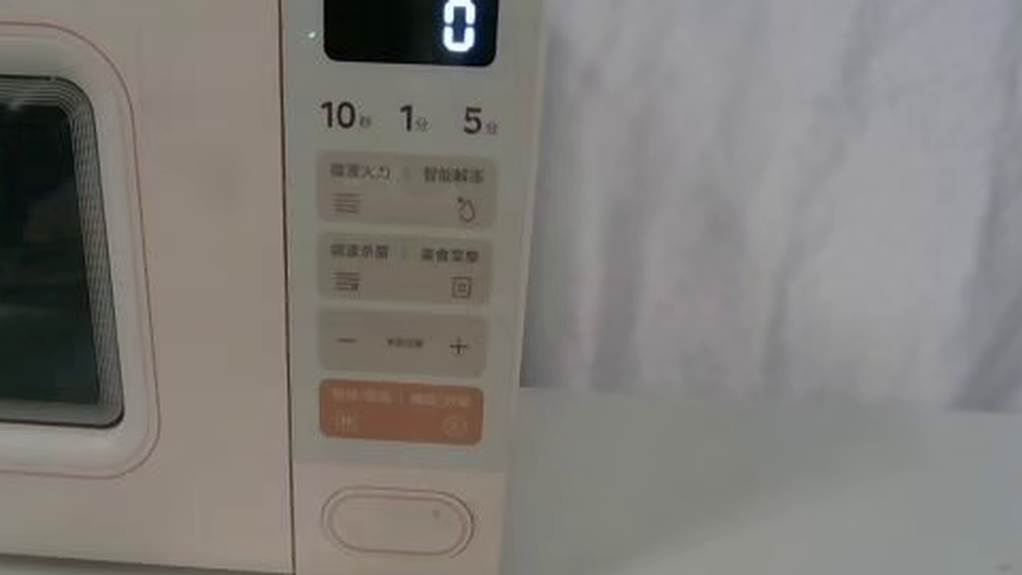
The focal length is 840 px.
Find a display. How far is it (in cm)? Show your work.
Pixel: (377, 20)
Endpoints: (325, 18), (497, 25)
Apparent span = √((497 - 325)² + (25 - 18)²) = 172 px
Actual span ≈ 5.2 cm
Distance from the camera = focal length × actual span / apparent span = 840 × 5.2 / 172 = 25.4 cm
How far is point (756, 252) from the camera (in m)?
0.612
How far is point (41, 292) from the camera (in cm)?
29.9
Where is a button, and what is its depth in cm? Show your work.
Pixel: (392, 520)
Endpoints: (322, 517), (473, 526)
Apparent span = √((473 - 322)² + (526 - 517)²) = 151 px
Actual span ≈ 5.8 cm
Distance from the camera = focal length × actual span / apparent span = 840 × 5.8 / 151 = 32.3 cm
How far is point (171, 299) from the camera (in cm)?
29.2
